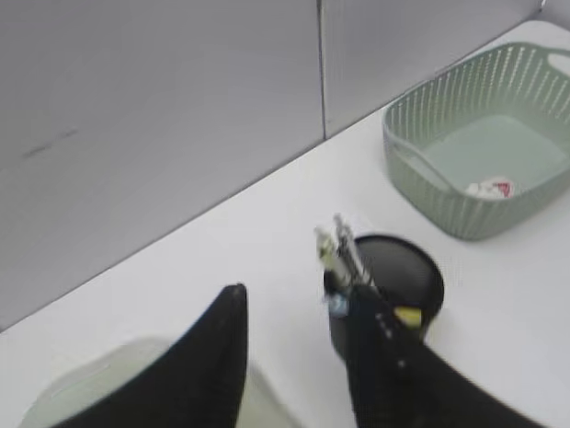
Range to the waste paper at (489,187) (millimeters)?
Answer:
The waste paper at (489,187) lies at roughly 440 millimeters from the camera.
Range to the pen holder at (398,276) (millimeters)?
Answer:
The pen holder at (398,276) lies at roughly 335 millimeters from the camera.
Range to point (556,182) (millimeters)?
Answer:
Point (556,182) lies at roughly 371 millimeters from the camera.
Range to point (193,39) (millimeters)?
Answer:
Point (193,39) lies at roughly 341 millimeters from the camera.
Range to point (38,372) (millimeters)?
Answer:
Point (38,372) lies at roughly 403 millimeters from the camera.
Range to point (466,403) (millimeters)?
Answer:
Point (466,403) lies at roughly 70 millimeters from the camera.
